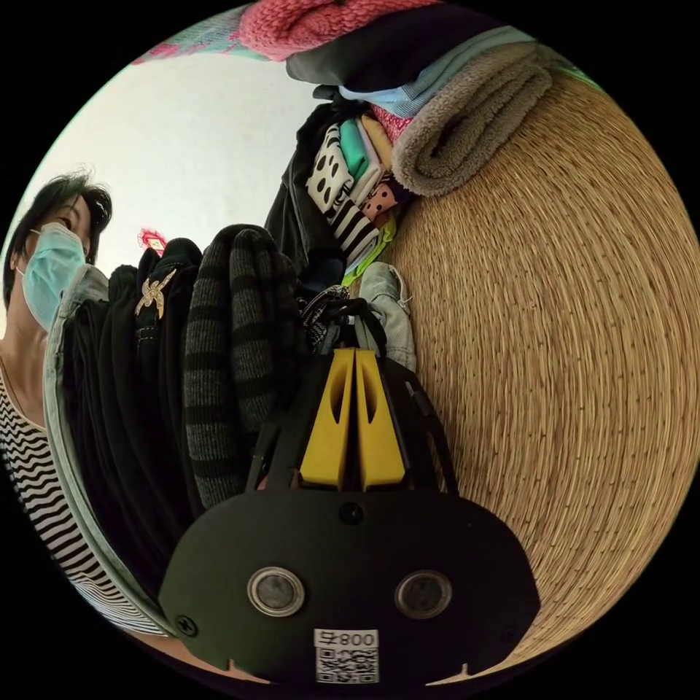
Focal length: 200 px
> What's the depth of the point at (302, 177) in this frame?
That's 23.8 cm.
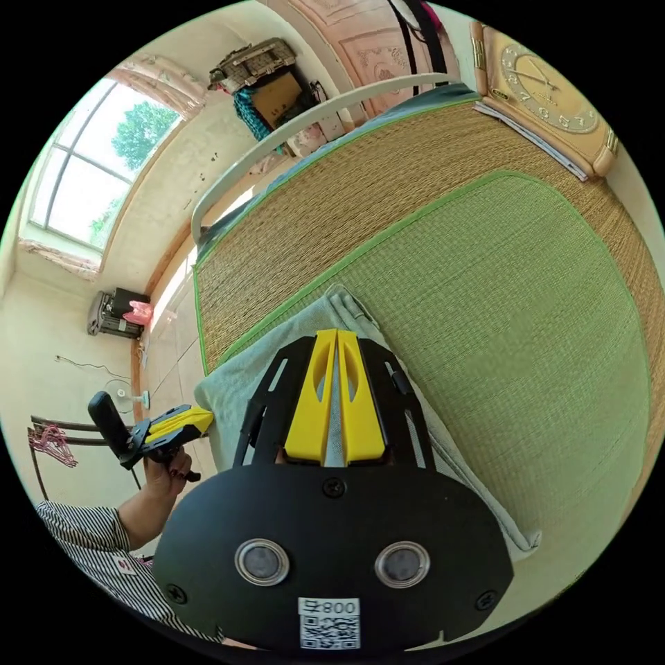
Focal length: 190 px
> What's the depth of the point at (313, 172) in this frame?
That's 32.5 cm.
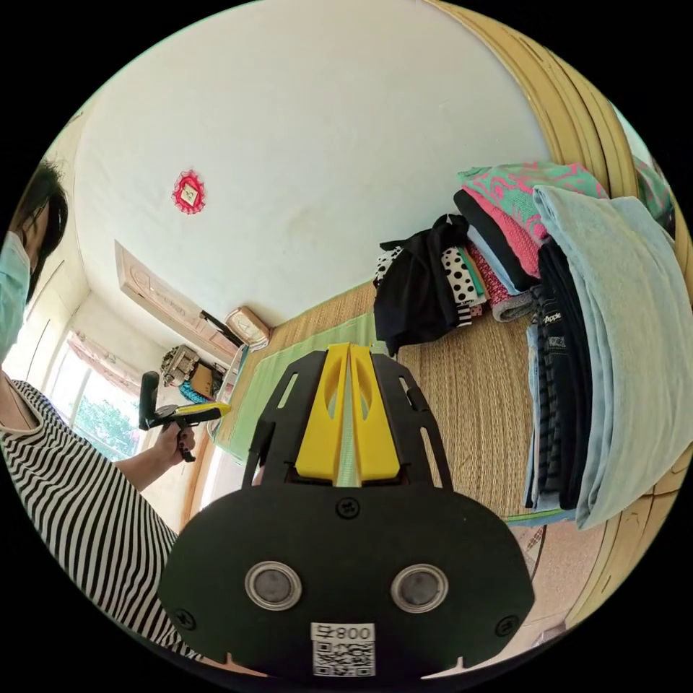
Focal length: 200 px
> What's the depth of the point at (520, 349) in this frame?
That's 39.7 cm.
